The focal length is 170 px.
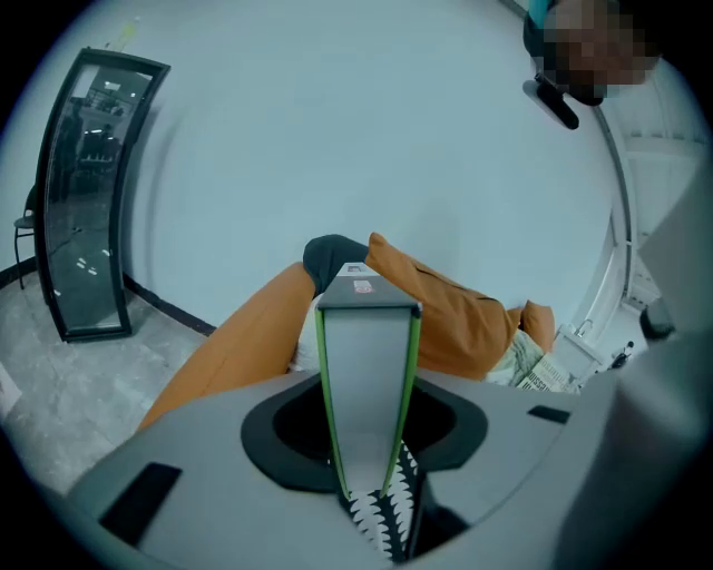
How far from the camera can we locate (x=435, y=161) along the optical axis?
0.466 m

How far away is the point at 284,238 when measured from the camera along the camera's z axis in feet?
1.661

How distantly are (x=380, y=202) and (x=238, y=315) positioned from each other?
0.486 m

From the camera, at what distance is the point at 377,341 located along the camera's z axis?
7.0 cm

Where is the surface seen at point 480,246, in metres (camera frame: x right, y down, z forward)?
(0.488, -0.153, 0.583)

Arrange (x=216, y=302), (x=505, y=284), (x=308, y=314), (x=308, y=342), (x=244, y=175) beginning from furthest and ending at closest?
(x=505, y=284) → (x=216, y=302) → (x=244, y=175) → (x=308, y=314) → (x=308, y=342)

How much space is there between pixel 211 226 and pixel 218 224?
37mm

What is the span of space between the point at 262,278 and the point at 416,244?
547 mm

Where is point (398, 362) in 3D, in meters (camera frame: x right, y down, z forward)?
(0.018, 0.036, 0.072)

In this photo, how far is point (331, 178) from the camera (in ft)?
1.514

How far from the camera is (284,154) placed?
41.8 cm

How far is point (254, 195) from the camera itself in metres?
0.449

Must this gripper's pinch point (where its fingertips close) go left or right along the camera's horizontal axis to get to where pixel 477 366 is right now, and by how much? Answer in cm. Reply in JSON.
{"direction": "right", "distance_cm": 30.5}

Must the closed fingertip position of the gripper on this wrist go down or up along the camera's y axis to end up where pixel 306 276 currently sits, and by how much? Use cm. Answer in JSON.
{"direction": "up", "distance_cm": 7.4}

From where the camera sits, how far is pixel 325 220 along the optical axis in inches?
19.78

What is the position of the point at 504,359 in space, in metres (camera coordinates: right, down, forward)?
(0.571, 0.295, 0.509)

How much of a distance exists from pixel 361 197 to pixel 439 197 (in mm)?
271

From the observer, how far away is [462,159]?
0.466 meters

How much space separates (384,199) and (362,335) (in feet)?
1.723

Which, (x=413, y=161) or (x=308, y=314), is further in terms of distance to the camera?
(x=413, y=161)

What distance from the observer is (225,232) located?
47.3 centimetres

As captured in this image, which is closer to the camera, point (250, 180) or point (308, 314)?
point (308, 314)

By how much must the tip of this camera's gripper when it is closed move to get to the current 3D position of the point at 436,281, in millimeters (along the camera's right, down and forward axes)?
(183, -62, 288)

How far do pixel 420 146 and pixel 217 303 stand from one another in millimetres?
935

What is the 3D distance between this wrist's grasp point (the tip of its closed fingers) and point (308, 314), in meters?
0.268

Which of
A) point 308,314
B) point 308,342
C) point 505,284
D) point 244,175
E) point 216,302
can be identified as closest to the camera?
point 308,342
